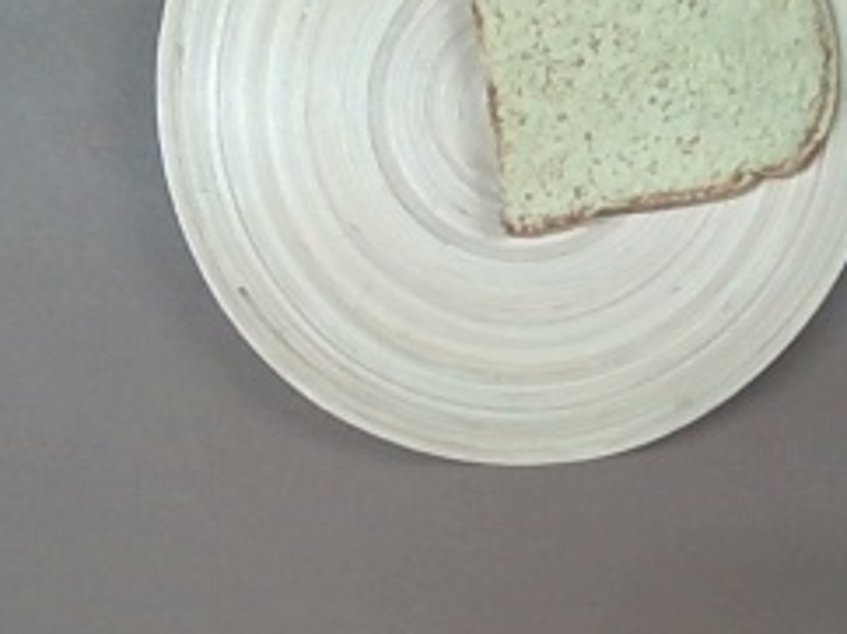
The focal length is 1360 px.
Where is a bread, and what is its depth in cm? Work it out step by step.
Position in the image: (659, 54)
Endpoints: (488, 97), (833, 39)
Size in the image = √((833 - 488)² + (97 - 39)²) = 350 px
Real size ≈ 14.2 cm
Distance from the camera = focal length · real size / size in the image = 1360 · 14.2 / 350 = 55.2 cm
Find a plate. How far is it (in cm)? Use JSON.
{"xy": [327, 138], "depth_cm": 58.5}
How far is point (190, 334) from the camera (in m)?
0.619
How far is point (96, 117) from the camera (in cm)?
60.4
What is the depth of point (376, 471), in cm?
62.8
